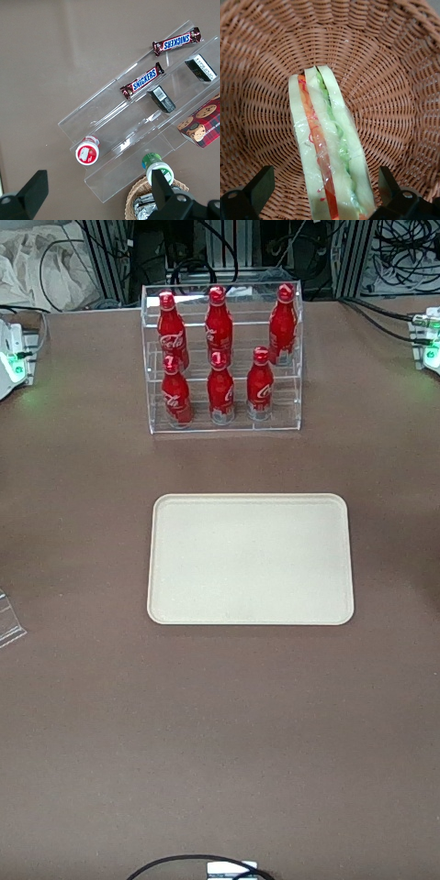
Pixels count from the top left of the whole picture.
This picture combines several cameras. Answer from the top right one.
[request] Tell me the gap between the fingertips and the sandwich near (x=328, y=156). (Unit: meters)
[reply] 0.033 m
